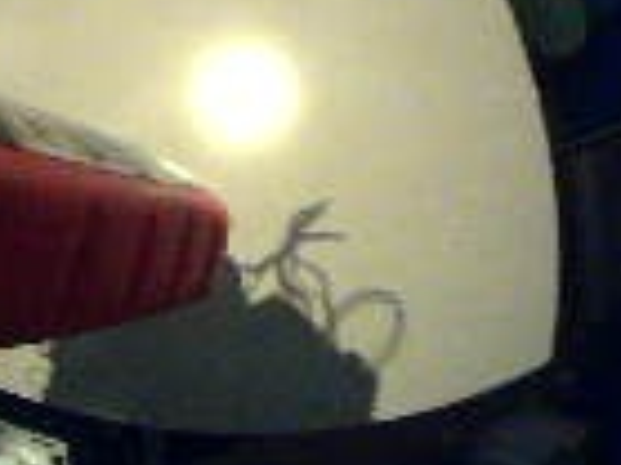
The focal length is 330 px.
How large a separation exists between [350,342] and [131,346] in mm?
172

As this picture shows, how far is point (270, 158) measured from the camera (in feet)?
0.871

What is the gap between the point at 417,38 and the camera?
11.14 inches

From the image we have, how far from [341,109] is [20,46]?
1.077 ft

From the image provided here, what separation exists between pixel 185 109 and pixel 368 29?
183mm

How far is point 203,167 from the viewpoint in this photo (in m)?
0.257

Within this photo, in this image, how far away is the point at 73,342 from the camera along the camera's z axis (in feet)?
0.821

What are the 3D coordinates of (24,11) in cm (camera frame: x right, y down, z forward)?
(-29.4, -21.1, 20.8)

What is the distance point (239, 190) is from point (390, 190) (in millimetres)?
122

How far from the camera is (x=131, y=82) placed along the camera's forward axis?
0.786 ft

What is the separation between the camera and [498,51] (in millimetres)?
300

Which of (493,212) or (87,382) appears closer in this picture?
(87,382)

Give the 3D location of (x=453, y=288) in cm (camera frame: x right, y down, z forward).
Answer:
(12.1, 5.3, 29.9)

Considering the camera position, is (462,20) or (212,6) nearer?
(212,6)

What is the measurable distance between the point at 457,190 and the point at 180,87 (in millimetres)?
254

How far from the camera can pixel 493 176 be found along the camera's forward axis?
301 millimetres

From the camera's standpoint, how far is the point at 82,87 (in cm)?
23.1

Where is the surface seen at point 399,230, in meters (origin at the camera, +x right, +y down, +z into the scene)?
(0.072, 0.001, 0.287)

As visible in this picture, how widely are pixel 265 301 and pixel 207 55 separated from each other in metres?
0.210

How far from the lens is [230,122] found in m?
0.258

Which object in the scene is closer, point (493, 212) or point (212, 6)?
point (212, 6)
